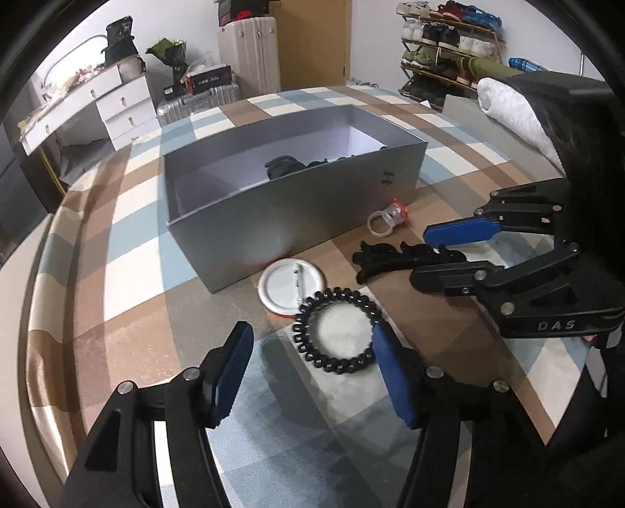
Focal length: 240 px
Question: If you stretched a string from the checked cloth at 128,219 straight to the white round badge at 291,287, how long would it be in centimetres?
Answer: 19.9 cm.

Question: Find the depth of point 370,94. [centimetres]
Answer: 43.3 cm.

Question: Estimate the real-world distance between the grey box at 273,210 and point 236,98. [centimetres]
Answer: 131.7 cm.

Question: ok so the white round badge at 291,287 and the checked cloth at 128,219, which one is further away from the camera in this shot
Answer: The checked cloth.

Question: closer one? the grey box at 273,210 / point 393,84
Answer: The grey box at 273,210.

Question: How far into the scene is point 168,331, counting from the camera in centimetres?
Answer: 13.2 cm.

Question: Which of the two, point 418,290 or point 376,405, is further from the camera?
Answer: Point 418,290.

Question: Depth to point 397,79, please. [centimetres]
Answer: 138.8 cm.

